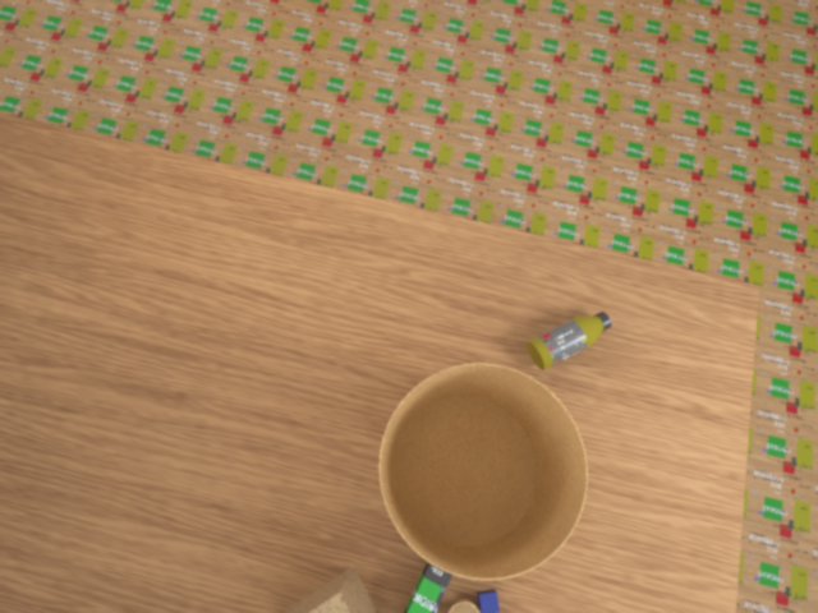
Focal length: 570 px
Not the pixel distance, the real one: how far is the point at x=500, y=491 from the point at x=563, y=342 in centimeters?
25

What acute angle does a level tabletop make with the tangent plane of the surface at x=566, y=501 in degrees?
88

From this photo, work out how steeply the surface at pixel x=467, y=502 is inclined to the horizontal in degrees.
0

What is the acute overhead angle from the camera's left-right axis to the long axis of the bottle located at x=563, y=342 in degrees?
27

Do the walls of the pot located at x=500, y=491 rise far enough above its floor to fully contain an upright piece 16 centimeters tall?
Yes

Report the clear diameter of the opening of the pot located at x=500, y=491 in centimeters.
24

